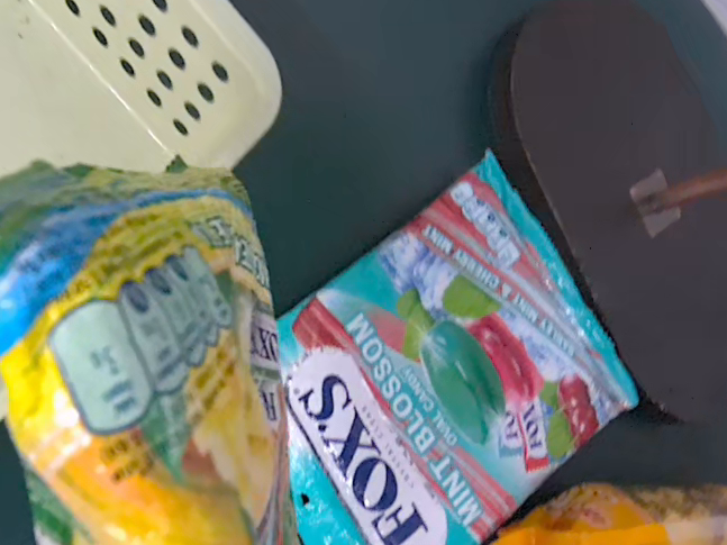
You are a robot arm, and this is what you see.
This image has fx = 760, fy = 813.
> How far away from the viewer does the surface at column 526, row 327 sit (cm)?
37.1
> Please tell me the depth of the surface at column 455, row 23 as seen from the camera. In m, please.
0.411
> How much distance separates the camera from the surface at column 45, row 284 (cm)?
7.3
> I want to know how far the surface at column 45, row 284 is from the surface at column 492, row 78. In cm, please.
35.8
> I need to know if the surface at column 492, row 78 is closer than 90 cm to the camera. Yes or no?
Yes
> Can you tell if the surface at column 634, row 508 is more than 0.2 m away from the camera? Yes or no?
Yes
